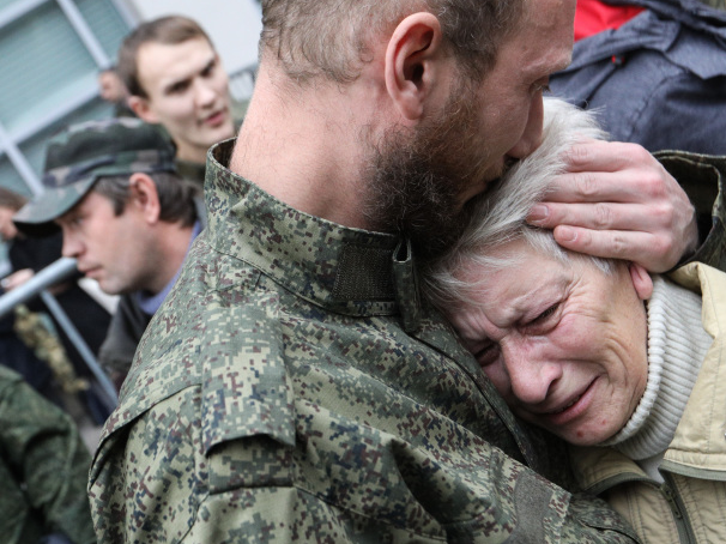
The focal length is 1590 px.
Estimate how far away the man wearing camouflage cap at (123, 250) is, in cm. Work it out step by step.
Edge pixels: (133, 119), (117, 386)
Actual size ≈ 31.7 cm
Apparent size = √((133 − 117)² + (386 − 119)²) = 267 px
Depth = focal length × actual size / apparent size = 1590 × 31.7 / 267 = 188.8 cm
